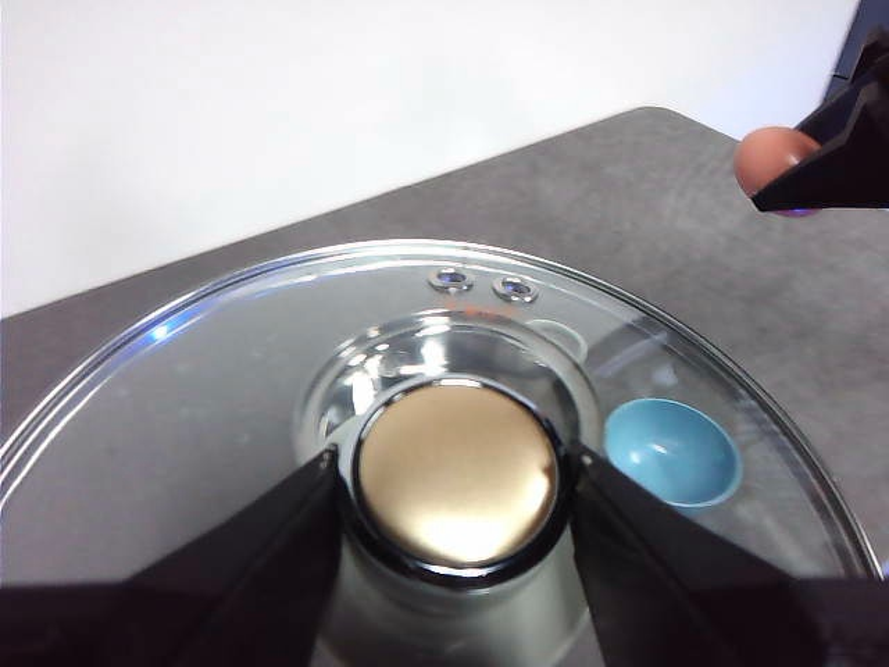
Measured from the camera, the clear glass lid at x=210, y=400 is 19 cm away.
